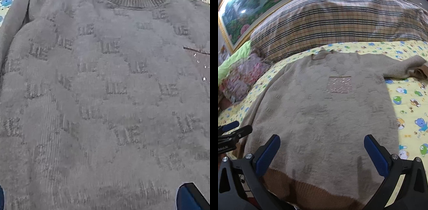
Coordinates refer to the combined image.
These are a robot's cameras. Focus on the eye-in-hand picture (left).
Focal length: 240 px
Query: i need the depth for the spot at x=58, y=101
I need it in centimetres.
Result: 21.0
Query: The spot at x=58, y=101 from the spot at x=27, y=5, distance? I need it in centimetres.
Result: 20.2
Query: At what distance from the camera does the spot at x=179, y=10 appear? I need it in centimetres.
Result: 35.1
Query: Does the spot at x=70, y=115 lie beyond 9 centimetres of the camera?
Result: Yes.
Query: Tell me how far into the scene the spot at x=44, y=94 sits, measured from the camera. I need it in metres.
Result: 0.210
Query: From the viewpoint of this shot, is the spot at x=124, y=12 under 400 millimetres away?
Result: Yes.
